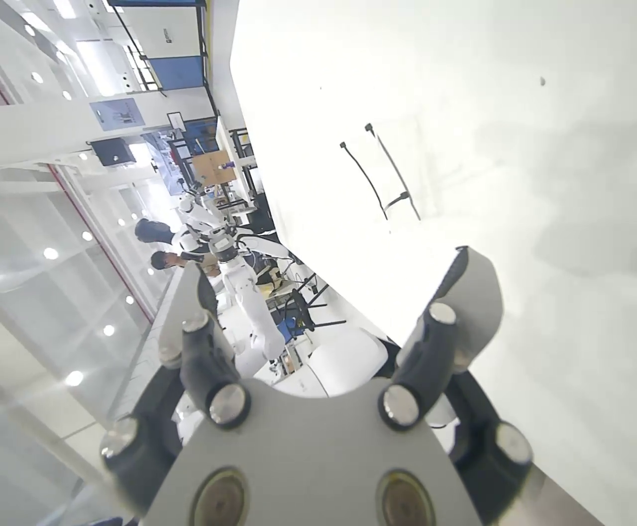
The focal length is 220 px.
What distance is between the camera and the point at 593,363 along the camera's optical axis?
0.131 metres

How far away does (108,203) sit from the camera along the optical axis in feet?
13.820

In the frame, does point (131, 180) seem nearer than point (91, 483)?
No

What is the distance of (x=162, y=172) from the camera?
437.4 cm

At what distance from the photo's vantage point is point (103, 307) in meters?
3.688

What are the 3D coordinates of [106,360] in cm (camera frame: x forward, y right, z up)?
(341.6, -351.8, -176.0)

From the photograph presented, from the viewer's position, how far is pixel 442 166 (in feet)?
0.577

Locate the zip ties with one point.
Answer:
[394,166]

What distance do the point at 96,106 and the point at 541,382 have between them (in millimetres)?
5987

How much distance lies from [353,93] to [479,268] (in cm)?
23.2

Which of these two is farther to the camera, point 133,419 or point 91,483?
point 91,483

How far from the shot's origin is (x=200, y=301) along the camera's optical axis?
0.092m

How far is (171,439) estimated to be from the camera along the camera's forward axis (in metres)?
0.065

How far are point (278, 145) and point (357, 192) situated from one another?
1.058 ft

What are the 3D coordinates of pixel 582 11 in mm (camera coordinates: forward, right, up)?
(92, 105, 99)

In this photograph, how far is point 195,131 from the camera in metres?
4.196

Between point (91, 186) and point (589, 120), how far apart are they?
603.3 centimetres

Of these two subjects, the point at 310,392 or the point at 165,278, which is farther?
the point at 165,278
